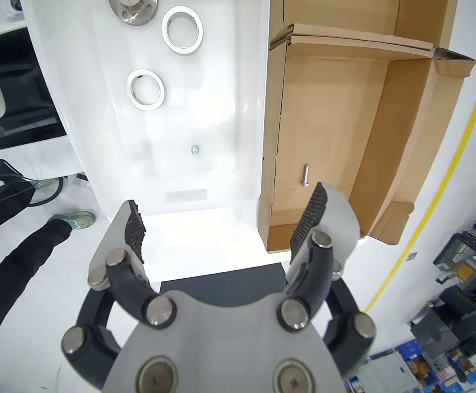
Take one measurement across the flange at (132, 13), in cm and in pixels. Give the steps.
True span ~ 4.7 cm
Endpoints: (114, 13), (156, 13)
Span in pixels = 156 - 114 = 42 px
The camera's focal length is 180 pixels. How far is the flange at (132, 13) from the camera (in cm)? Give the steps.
Distance from the camera = focal length * true span / span in pixels = 180 * 4.7 / 42 = 20.1 cm
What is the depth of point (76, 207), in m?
0.989
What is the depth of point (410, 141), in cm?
26.4
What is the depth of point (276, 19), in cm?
18.6
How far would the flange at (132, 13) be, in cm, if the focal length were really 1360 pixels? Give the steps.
Distance from the camera = focal length * true span / span in pixels = 1360 * 4.7 / 42 = 152.2 cm
